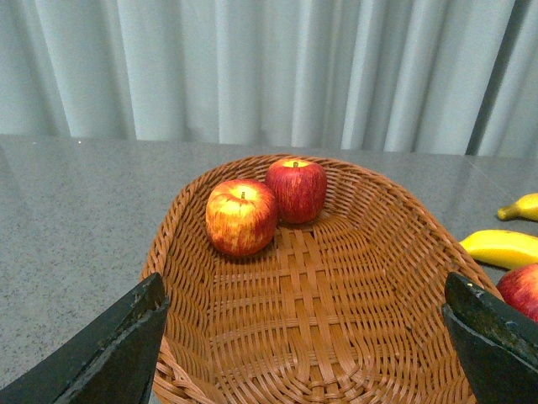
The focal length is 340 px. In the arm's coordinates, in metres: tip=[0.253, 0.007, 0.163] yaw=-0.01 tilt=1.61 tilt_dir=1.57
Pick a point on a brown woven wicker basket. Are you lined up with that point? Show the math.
Brown woven wicker basket: pixel (378, 278)
Where the gripper would land if lowered straight down: below the image
Offset right in the image ≈ 0.096 m
Offset up in the image ≈ 0.161 m
Image right, in the arm's axes = (cos(yaw), sin(yaw)) = (cos(-0.01), sin(-0.01)) = (1.000, -0.010)
Image up, in the arm's axes = (-sin(yaw), cos(yaw)) = (0.010, 1.000)
Move = offset right * image right + offset up * image up = 0.096 * (1.000, -0.010) + 0.161 * (0.010, 1.000) = (0.098, 0.160) m
New position = tip + move = (0.253, 0.007) + (0.098, 0.160) = (0.351, 0.167) m
Length of the move = sqrt(0.098^2 + 0.160^2) = 0.188 m
Lined up (within 0.02 m)? 0.188 >= 0.02, so no
